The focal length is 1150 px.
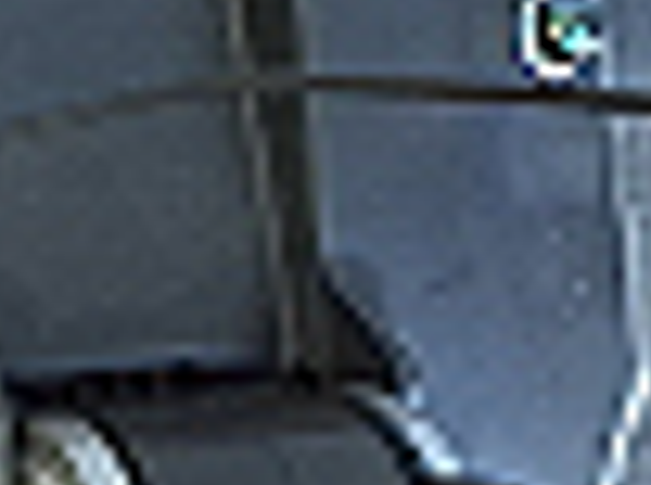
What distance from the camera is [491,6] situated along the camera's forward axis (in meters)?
0.671

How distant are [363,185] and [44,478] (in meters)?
0.255

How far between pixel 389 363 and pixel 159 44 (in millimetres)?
194

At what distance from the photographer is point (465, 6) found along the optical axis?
659 mm

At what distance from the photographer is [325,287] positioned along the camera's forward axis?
0.584 meters

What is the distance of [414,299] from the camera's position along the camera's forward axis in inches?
24.38

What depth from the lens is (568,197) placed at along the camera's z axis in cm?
69.7

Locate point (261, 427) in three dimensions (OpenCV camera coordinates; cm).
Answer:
(-2.6, 7.3, 45.4)

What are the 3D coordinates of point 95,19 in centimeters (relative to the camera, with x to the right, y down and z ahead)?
(-11.3, -11.1, 55.6)

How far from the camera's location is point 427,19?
25.22 inches

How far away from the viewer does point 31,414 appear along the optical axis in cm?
43.3

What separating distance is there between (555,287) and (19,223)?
0.320 metres

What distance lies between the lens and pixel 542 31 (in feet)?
2.241

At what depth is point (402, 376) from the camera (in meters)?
0.563

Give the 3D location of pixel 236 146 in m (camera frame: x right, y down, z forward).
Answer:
(-0.046, -0.049, 0.593)
